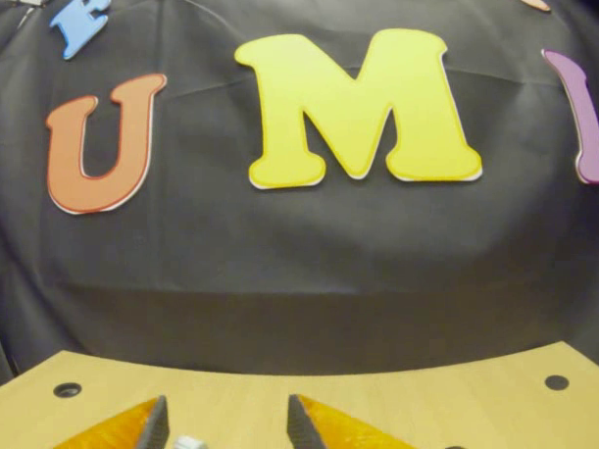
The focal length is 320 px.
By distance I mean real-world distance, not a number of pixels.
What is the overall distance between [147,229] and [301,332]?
0.34 metres

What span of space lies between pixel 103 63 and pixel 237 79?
0.39m

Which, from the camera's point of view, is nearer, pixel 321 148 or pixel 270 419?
pixel 270 419

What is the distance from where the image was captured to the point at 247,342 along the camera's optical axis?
485 millimetres

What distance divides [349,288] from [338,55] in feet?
1.50

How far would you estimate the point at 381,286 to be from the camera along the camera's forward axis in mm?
471

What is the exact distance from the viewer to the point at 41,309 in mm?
531

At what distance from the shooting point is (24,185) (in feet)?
1.83

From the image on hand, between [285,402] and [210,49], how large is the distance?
73.8 cm

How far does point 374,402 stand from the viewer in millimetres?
396

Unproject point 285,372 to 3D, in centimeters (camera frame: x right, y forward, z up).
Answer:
(-1.3, 48.4, -28.4)

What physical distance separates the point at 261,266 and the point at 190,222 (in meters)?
0.15

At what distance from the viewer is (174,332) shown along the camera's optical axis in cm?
49.4

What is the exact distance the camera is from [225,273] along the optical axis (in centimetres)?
49.1

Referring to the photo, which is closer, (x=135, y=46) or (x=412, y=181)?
(x=412, y=181)

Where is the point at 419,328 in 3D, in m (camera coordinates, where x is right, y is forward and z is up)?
(0.210, 0.474, -0.187)

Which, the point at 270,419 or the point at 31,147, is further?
the point at 31,147

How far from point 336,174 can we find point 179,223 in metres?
0.28

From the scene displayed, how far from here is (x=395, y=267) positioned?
468 millimetres

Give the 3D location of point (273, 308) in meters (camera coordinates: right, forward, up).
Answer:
(-0.039, 0.480, -0.150)

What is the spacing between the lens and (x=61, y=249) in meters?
0.53
